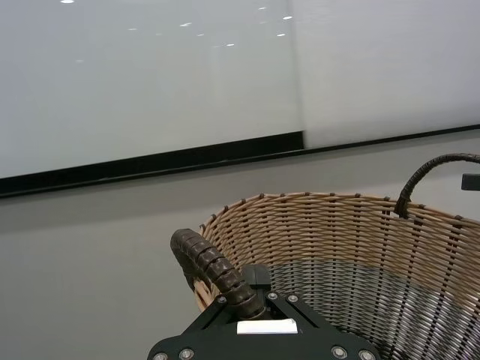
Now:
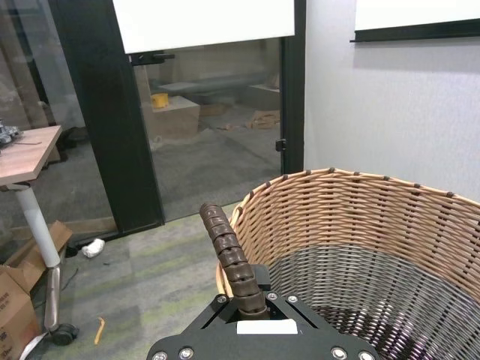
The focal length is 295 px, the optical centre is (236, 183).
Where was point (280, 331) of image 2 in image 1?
on the gripper
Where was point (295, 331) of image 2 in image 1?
on the gripper
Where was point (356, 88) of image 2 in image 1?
hidden
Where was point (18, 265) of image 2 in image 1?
out of view
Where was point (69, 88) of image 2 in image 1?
out of view
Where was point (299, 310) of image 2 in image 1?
on the gripper
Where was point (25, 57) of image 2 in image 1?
out of view
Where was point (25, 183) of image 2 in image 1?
out of view
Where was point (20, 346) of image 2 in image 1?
out of view
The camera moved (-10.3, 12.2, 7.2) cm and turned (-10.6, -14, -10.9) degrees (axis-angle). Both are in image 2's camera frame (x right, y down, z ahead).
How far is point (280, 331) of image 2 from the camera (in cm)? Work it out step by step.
Match in image 1: it moves with the camera, so can't triangulate
Depth by eye ~ 8.5 cm
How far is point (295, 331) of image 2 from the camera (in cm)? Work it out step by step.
Match in image 1: it moves with the camera, so can't triangulate
Depth by eye ~ 8.5 cm
